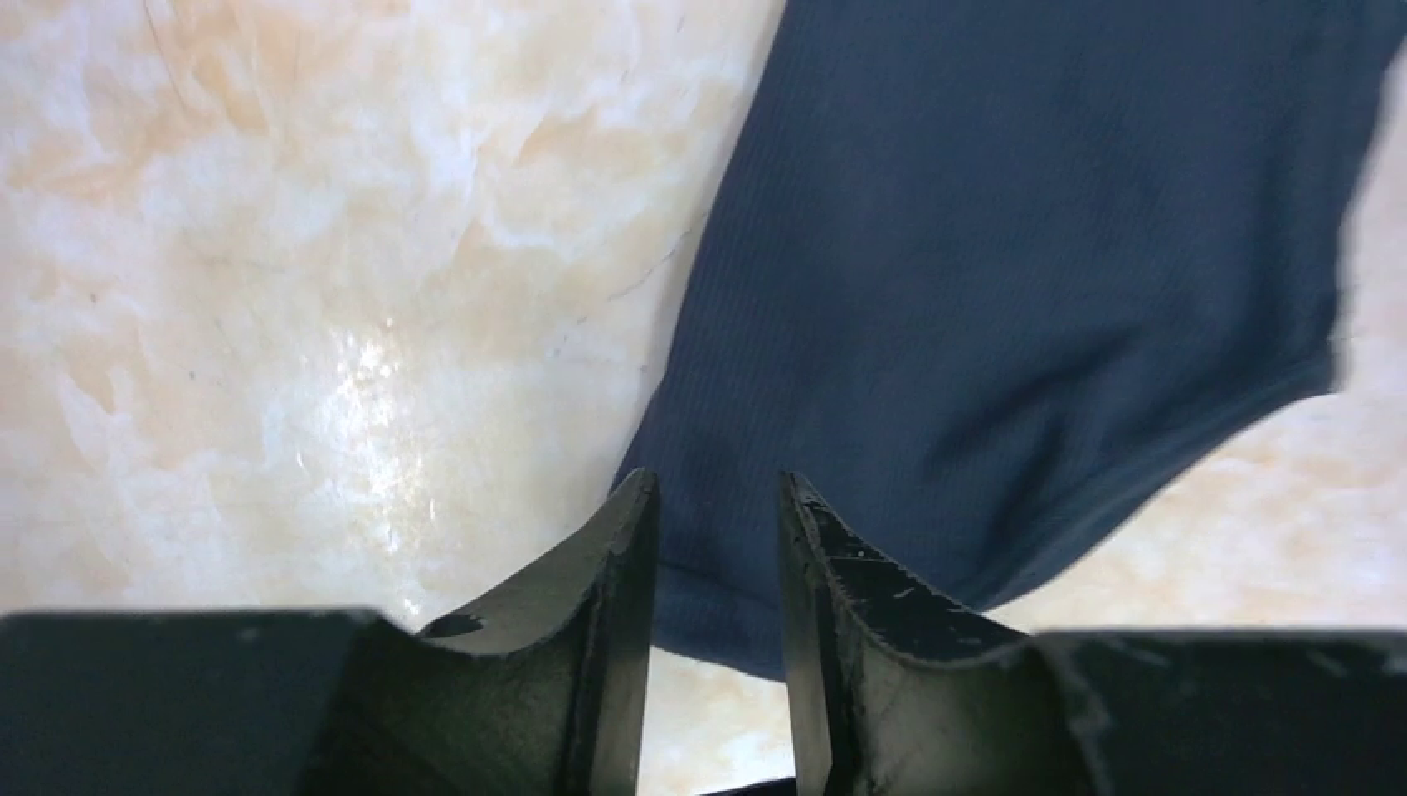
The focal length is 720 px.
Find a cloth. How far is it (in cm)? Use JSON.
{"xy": [1012, 294], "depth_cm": 17.7}
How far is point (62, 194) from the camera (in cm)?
17.0
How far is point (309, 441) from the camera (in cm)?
18.0
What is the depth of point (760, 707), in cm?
19.6
